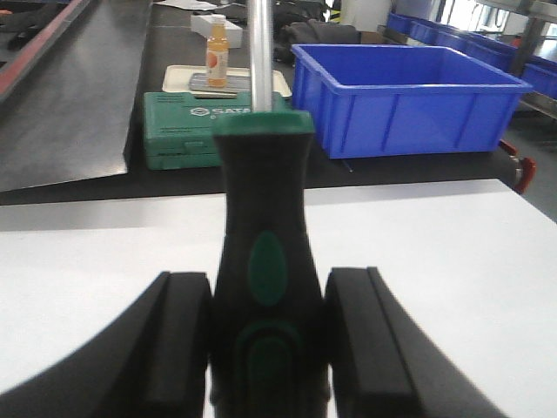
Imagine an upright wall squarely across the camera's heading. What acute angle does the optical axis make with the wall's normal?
around 36°
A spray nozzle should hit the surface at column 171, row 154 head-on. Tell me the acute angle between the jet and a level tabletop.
around 4°
